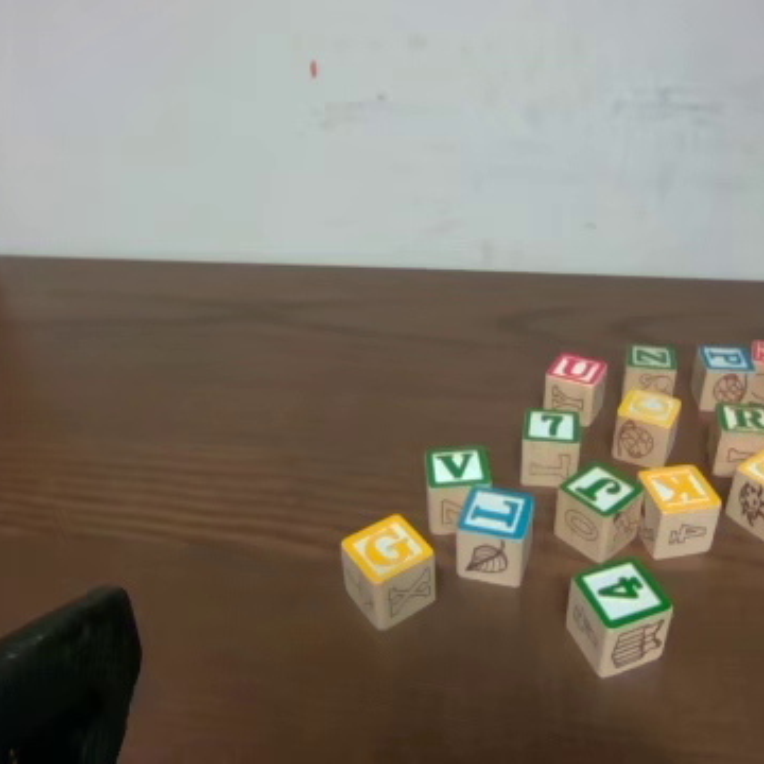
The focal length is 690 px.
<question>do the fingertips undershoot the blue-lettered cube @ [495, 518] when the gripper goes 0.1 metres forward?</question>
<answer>Yes.</answer>
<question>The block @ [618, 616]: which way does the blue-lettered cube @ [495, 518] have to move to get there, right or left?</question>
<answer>right</answer>
